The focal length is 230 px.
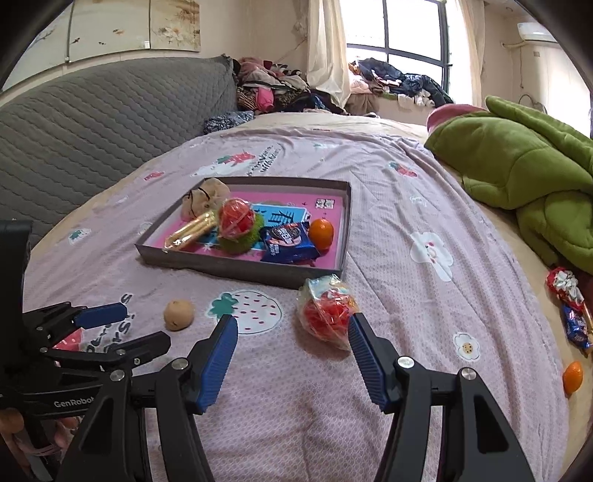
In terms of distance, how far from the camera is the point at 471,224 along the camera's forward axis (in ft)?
0.968

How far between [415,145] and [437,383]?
0.772 m

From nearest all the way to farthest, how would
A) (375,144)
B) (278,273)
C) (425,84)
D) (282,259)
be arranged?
(278,273), (282,259), (375,144), (425,84)

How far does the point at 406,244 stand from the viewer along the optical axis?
289 millimetres

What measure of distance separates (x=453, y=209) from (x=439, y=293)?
24.0 cm

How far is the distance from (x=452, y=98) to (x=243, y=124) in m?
2.690

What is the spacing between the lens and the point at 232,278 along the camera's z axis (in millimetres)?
264

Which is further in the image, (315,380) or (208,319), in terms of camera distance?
(208,319)

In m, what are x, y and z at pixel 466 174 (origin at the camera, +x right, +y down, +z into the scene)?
(0.476, -0.236, 0.466)

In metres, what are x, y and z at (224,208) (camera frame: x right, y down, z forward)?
(-0.084, -0.061, 0.260)

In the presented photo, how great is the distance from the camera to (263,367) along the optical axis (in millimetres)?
174

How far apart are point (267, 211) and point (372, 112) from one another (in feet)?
8.261

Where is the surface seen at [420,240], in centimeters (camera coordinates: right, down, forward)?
(18.0, -2.8, 29.1)

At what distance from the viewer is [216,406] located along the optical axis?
0.147 meters

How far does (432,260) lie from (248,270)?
9.13 inches

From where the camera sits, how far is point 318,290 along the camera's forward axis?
184 millimetres

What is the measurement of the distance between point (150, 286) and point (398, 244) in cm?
33.9

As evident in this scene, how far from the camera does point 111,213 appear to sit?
1.361ft

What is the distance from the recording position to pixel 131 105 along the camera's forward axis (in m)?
0.624

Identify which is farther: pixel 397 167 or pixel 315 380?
pixel 397 167

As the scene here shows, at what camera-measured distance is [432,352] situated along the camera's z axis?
165 millimetres

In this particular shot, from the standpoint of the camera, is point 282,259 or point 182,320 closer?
point 182,320

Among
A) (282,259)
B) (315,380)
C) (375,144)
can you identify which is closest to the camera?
(315,380)
